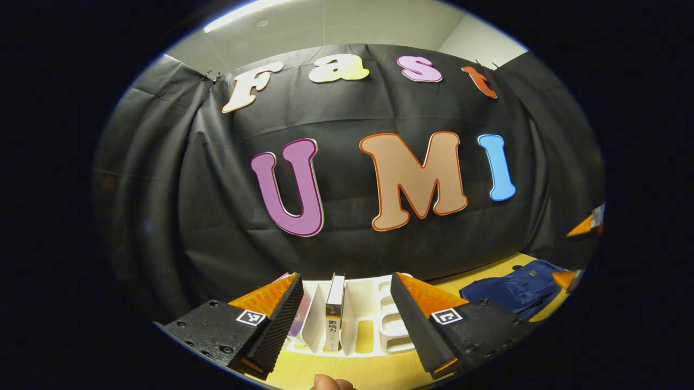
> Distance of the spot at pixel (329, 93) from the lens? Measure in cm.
53.3 centimeters, roughly.
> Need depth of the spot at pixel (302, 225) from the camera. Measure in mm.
Depth: 498 millimeters.
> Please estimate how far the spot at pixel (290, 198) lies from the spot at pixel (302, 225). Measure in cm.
Just about 10.4 centimeters.
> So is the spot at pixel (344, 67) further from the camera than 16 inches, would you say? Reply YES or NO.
YES
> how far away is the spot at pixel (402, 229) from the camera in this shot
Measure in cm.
Close to 51.3 centimeters.
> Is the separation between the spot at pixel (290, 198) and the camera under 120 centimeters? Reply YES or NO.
YES
